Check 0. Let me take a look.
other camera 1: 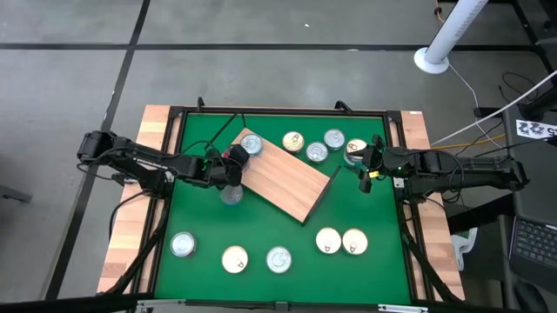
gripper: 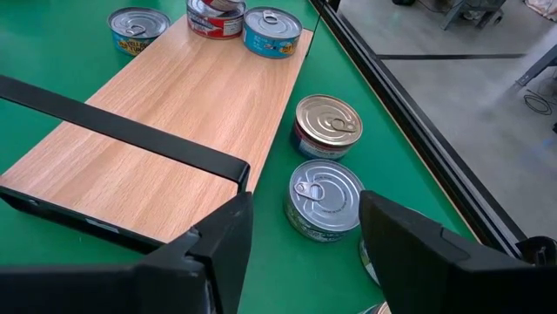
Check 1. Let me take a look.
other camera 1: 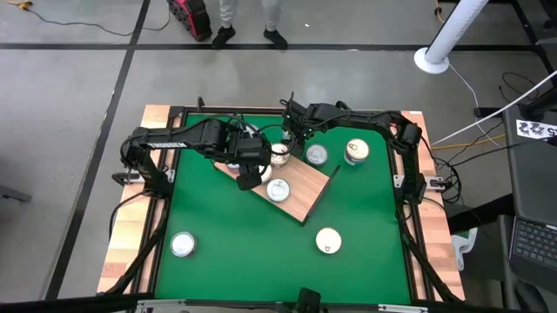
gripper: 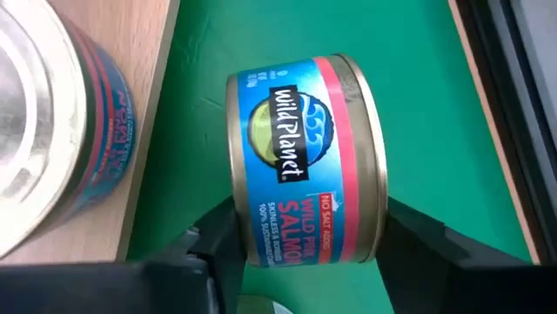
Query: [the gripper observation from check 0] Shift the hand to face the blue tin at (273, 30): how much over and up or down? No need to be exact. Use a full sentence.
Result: The planar move that aligns the end effector with the blue tin at (273, 30) is 1 inch to the left and 3 inches up.
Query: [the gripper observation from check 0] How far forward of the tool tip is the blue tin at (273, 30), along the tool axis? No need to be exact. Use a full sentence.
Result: The fingertips would draw level with the blue tin at (273, 30) after a forward move of 13 inches.
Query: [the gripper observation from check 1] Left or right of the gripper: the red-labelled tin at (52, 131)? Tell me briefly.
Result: The red-labelled tin at (52, 131) lies to the gripper's left.
